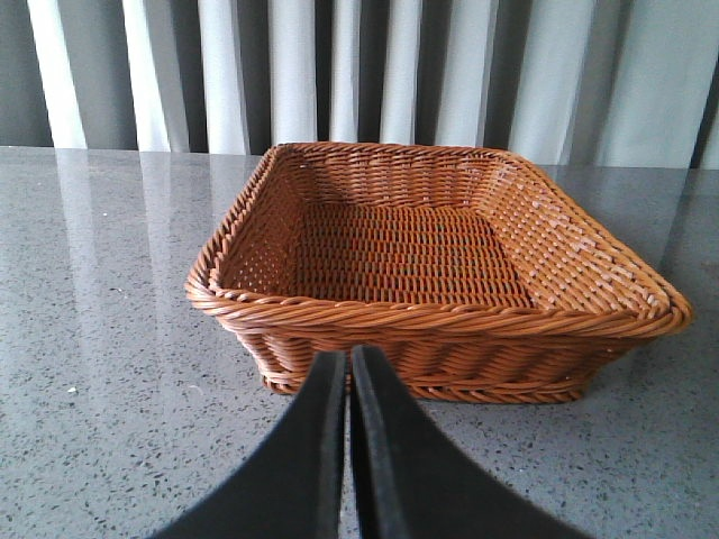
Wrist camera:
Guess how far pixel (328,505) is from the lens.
about 6.5 centimeters

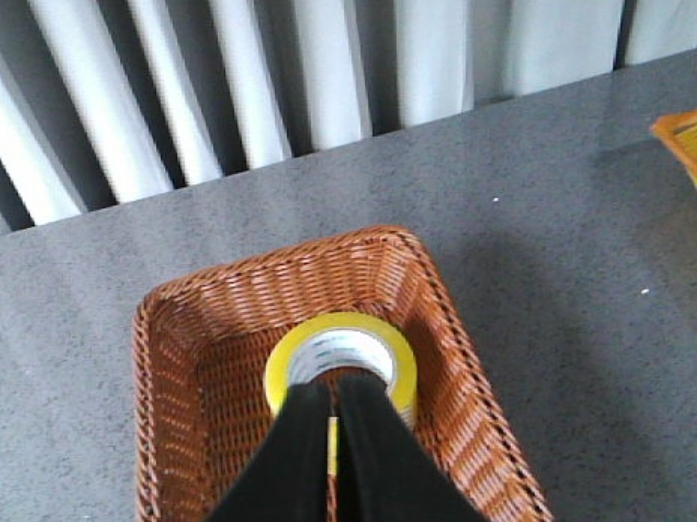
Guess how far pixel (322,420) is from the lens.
about 9.7 centimeters

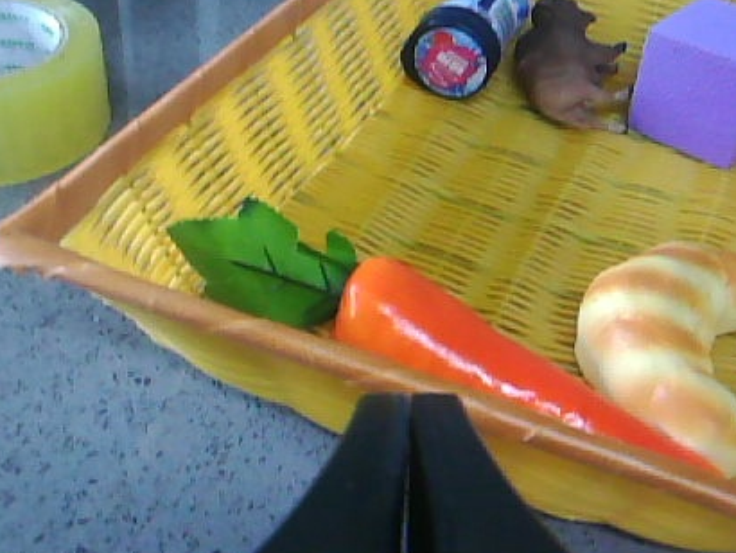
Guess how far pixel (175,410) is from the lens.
about 32.0 centimeters

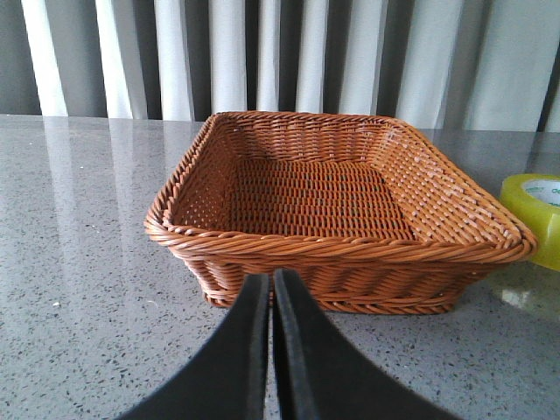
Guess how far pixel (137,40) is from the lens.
about 73.5 centimeters

